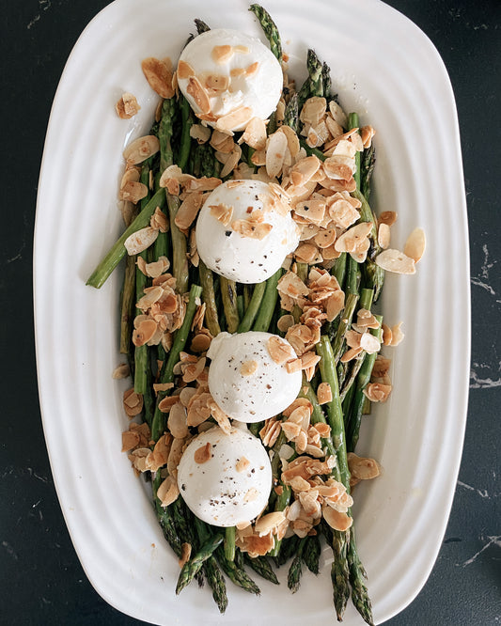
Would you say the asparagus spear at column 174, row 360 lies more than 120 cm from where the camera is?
No.
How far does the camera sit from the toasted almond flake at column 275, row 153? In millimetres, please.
~519 mm.
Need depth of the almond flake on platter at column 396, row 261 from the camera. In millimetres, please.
~531 mm.
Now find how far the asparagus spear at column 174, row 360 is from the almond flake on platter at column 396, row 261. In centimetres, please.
~15.3 cm.
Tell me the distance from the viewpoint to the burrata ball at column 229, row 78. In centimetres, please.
~49.4 cm.
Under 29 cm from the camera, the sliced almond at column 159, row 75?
No.
